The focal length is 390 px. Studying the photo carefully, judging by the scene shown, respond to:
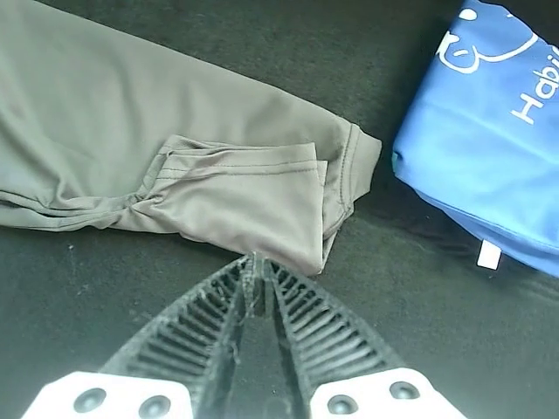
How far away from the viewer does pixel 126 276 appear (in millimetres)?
288

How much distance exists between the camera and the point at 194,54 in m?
0.30

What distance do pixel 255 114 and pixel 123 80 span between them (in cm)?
9.9

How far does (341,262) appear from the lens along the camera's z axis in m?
0.31

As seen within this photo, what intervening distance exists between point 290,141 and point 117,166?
12.8cm

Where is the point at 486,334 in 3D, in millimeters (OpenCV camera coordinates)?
(160, 101, 319)

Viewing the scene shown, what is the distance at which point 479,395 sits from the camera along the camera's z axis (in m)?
0.32

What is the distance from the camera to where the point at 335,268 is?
0.31m

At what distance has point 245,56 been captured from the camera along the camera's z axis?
303mm

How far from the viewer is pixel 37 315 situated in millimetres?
280

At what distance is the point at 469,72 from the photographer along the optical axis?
27.8cm

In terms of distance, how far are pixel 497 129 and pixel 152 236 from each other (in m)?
0.26

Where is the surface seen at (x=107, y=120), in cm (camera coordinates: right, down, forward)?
(-13.1, -6.5, 28.8)

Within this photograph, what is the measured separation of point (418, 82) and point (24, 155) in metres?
0.30

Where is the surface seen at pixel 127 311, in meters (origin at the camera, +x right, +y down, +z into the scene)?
(-0.116, 0.074, 0.287)

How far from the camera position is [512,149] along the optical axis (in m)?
0.27

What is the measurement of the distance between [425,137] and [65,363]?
0.30m

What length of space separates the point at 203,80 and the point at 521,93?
229 mm
